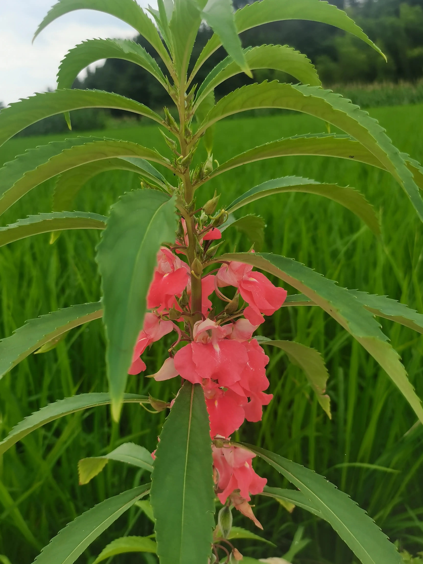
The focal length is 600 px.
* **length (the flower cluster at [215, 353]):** 15.0 cm
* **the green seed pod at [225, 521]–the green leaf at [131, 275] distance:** 19.7 cm
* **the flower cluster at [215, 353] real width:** 6.4 cm
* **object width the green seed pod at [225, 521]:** 0.8 cm
